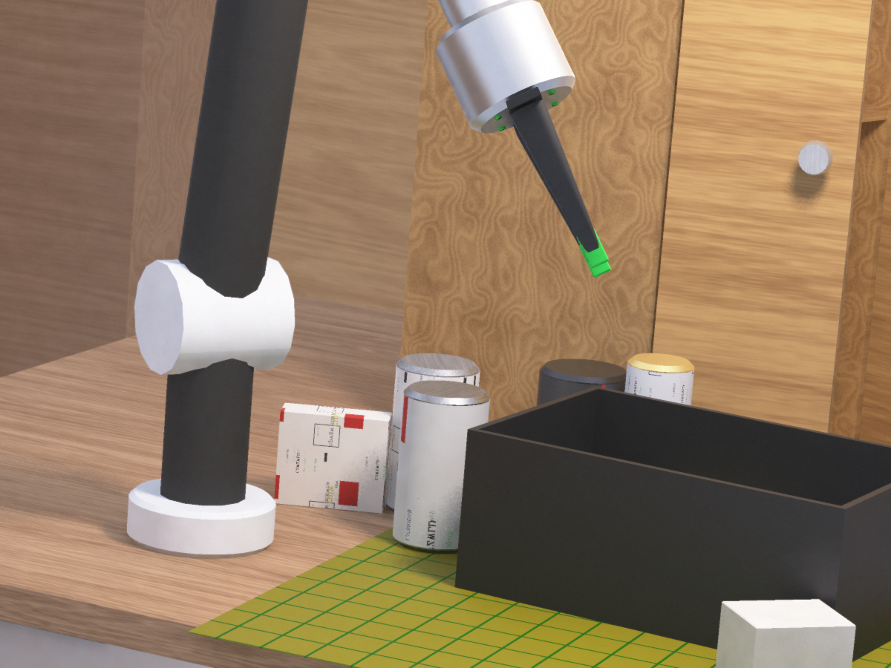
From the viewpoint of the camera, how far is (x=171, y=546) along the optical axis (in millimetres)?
2579

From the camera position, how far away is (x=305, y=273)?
604.1 cm

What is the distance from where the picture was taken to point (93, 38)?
14.097 ft

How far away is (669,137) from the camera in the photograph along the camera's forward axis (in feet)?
9.16

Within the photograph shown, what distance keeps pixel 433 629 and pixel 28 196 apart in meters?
2.03

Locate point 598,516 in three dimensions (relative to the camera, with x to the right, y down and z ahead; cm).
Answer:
(11.0, 13.0, 248.5)

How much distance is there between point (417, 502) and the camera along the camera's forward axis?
263.1cm

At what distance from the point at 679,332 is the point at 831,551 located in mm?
446

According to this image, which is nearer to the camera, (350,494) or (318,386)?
(350,494)

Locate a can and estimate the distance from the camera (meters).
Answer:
(434,462), 2.620 meters

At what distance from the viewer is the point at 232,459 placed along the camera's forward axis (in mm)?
2594

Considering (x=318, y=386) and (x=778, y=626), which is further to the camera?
(x=318, y=386)

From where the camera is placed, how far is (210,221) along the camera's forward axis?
2538mm

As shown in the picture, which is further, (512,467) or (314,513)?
(314,513)

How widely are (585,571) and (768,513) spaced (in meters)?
0.15

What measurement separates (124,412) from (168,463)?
413 mm

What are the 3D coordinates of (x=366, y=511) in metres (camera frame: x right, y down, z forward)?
(-0.062, 0.140, 2.742)

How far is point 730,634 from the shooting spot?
236.7cm
